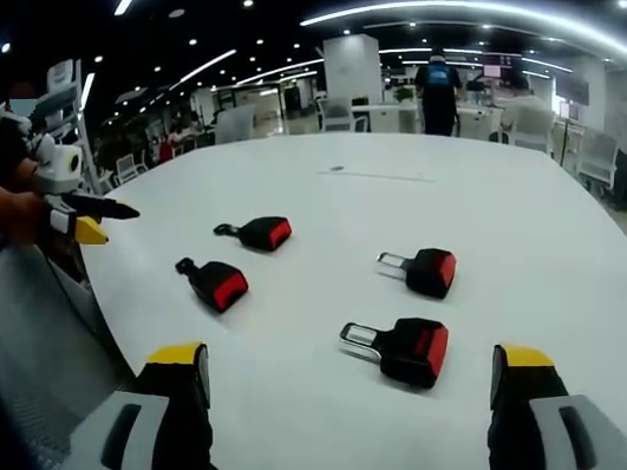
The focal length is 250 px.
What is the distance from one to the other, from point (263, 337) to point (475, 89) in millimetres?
3894

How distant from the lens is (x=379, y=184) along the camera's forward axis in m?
0.52

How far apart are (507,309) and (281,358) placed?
0.737ft

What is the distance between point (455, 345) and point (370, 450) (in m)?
0.11

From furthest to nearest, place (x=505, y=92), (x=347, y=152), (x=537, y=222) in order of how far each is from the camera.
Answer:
1. (x=505, y=92)
2. (x=347, y=152)
3. (x=537, y=222)

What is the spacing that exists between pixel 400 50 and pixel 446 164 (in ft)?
19.07

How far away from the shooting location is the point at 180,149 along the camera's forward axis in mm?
4627

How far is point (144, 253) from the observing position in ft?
1.39

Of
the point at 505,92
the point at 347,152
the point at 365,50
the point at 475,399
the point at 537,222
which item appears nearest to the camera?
the point at 475,399

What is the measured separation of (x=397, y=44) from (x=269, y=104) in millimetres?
3483

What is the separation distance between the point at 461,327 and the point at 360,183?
0.41 metres

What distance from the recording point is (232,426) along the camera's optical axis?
0.14 m

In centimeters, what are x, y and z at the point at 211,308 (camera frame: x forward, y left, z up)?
(26.8, 12.1, -8.5)

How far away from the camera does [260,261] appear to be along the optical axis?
0.34 meters

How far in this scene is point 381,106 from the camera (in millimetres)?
2880

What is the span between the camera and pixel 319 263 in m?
0.31

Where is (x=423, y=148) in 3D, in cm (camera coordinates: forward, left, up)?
(79.7, -38.6, 31.5)

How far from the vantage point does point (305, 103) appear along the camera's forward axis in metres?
5.65

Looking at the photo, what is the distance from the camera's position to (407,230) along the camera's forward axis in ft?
1.13

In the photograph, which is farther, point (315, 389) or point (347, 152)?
point (347, 152)

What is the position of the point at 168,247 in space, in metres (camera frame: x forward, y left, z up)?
(0.423, 0.280, -0.022)

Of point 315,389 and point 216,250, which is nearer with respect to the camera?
point 315,389

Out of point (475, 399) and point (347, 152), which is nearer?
point (475, 399)
